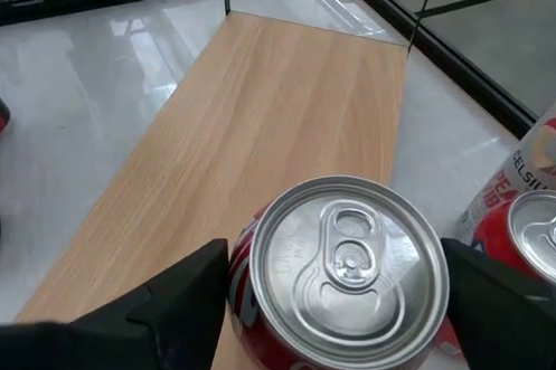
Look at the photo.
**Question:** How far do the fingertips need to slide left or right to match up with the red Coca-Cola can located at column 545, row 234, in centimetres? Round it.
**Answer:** right 10 centimetres

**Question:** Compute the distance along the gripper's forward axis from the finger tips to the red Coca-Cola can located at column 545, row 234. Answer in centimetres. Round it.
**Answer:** 6 centimetres

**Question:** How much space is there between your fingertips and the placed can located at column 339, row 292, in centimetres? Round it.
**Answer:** 2 centimetres

